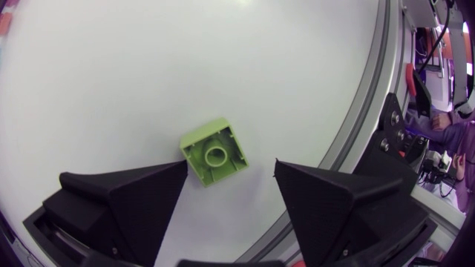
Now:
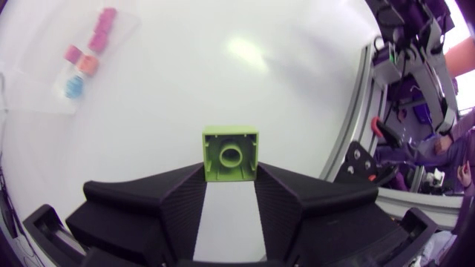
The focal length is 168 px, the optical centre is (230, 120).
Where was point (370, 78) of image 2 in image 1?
[400, 8]
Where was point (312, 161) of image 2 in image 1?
[322, 119]
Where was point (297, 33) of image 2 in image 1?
out of view
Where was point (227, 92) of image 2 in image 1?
out of view
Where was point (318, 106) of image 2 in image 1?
[334, 22]
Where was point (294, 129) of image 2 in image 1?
[292, 54]
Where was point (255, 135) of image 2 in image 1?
moved
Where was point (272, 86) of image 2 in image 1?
out of view
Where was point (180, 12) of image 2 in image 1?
out of view
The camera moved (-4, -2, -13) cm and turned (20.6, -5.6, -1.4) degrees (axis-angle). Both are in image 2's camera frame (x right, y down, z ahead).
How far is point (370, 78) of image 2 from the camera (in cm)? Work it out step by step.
Same point in image 1: (400, 8)
Lens distortion: too large to triangulate
Depth by eye ≈ 24.6 cm
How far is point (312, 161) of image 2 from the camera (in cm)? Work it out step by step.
Same point in image 1: (322, 119)
Lens distortion: too large to triangulate
Depth by eye ≈ 24.6 cm
